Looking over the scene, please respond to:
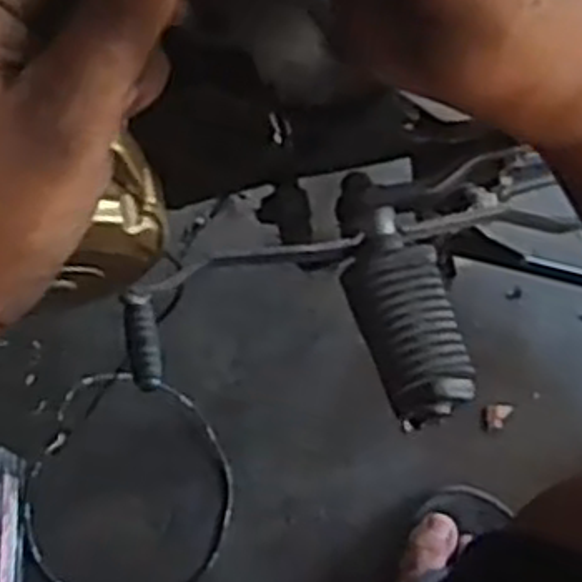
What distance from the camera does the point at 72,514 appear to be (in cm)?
77.7

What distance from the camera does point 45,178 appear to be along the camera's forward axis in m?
0.25

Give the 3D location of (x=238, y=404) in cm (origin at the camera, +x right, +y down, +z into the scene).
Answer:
(-3.9, 8.3, 80.6)

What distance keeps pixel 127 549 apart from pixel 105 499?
0.124 ft

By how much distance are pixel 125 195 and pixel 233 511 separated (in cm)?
36.0

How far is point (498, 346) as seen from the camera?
830 millimetres

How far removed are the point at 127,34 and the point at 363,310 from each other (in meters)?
0.28

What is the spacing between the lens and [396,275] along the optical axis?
0.53 m

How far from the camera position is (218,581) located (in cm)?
77.2

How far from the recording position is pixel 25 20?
262 millimetres

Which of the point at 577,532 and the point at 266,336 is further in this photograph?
the point at 266,336

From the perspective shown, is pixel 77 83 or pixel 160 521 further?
pixel 160 521

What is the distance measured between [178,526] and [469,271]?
0.28 m

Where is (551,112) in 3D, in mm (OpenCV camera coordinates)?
(64, -44, 276)

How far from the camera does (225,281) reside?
2.673ft

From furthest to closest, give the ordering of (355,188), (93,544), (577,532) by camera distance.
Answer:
(93,544) > (355,188) > (577,532)

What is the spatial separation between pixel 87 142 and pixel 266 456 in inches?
22.38

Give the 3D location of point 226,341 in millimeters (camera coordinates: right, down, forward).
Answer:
(-48, 37, 812)

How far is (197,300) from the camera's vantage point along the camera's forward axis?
0.81 metres

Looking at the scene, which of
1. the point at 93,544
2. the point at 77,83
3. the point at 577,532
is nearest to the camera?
the point at 77,83

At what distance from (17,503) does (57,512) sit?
35mm

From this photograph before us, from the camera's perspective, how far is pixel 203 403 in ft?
2.64
